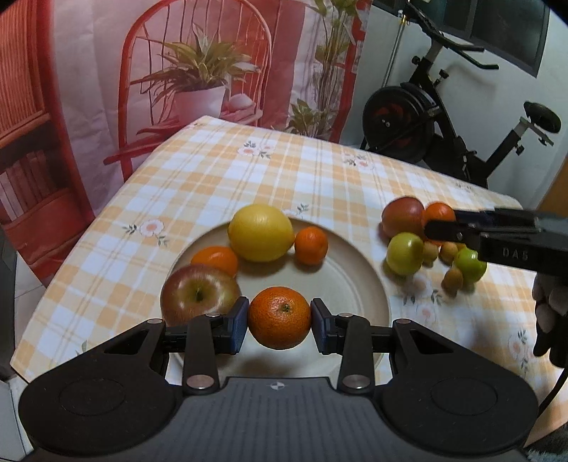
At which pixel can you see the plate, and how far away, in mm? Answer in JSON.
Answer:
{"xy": [358, 280], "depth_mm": 253}

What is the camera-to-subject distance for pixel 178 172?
0.369 meters

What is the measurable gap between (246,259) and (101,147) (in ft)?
1.407

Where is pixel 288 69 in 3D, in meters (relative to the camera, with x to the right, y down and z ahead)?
(0.033, -0.507, 0.669)

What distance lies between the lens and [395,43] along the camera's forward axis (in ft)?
4.016

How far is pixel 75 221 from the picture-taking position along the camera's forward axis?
452mm

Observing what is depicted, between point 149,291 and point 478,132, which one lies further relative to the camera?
point 478,132

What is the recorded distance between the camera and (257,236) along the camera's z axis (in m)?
0.233

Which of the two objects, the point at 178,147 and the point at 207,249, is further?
the point at 178,147

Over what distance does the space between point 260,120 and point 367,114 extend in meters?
0.975

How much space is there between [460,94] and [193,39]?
1.454 m

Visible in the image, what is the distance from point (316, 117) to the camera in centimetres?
89.6

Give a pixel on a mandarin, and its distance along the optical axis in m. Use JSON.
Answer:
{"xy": [279, 317], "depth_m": 0.132}

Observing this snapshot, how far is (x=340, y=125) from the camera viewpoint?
3.443 ft

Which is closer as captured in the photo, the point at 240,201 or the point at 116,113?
the point at 240,201

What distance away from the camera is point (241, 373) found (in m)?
0.184

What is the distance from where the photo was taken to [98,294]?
0.700 feet

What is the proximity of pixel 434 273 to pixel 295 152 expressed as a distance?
12.02 inches

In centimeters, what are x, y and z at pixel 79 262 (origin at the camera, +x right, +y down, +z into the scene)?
(-22.0, 2.4, 23.3)
